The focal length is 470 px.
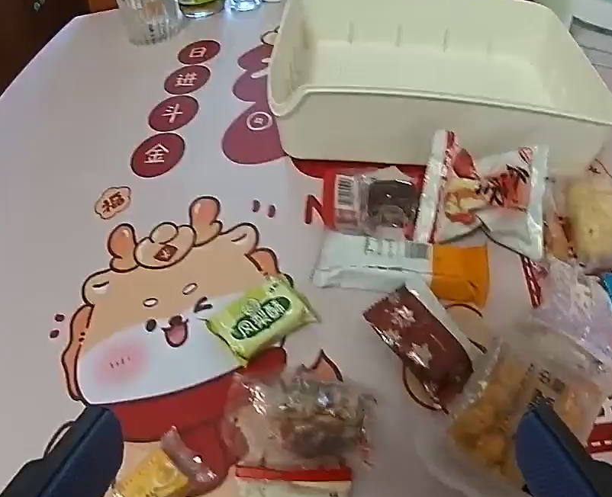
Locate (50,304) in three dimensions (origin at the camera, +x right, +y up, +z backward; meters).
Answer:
(-0.208, -0.043, -0.341)

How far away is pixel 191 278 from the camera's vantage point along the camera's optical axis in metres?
0.350

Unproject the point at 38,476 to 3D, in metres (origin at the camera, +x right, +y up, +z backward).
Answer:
(-0.053, -0.043, -0.073)

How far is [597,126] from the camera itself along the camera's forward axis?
1.103ft

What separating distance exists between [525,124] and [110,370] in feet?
1.230

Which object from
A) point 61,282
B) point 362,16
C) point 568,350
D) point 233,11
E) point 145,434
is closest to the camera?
point 568,350

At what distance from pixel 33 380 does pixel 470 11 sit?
59.2 centimetres

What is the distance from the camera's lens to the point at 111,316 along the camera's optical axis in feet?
1.090

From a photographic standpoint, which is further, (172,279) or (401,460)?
(172,279)

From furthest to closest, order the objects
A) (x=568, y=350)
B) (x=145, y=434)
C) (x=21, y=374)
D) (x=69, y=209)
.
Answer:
1. (x=69, y=209)
2. (x=21, y=374)
3. (x=145, y=434)
4. (x=568, y=350)

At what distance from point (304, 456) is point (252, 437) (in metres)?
0.039

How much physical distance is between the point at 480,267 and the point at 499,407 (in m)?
0.118

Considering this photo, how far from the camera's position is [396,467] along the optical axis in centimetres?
26.2

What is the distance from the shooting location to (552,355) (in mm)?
256

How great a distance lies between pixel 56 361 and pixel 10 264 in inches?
4.81

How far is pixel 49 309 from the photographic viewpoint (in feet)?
1.108

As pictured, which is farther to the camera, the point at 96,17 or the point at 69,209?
the point at 96,17

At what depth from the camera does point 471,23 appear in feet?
1.658

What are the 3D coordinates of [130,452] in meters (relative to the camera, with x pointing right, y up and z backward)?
(-0.116, -0.131, -0.270)

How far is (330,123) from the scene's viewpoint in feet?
1.235

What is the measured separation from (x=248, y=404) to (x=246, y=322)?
54 mm

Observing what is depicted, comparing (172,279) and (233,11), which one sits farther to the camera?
(233,11)

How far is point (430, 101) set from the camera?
0.346m
